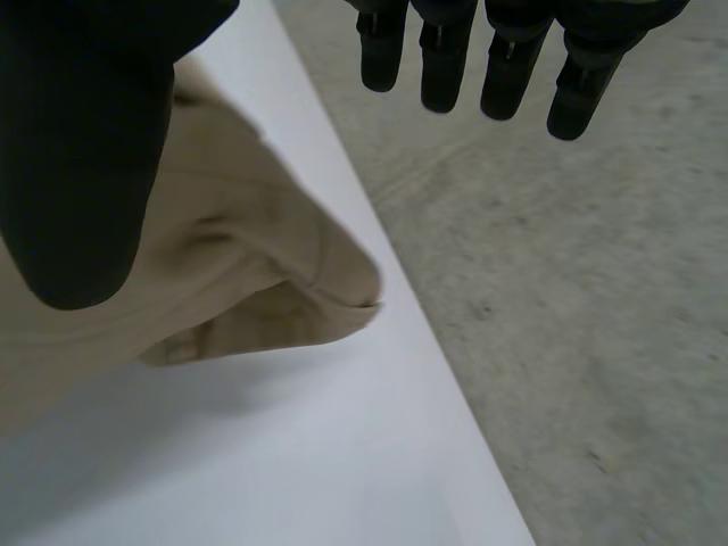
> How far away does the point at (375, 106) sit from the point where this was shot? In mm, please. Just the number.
648
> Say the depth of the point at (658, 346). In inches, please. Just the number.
19
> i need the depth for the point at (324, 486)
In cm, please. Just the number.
31
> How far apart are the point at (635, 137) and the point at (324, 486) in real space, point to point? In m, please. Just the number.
0.48
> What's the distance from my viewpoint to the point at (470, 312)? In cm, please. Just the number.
57
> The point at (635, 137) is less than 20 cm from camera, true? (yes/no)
No.
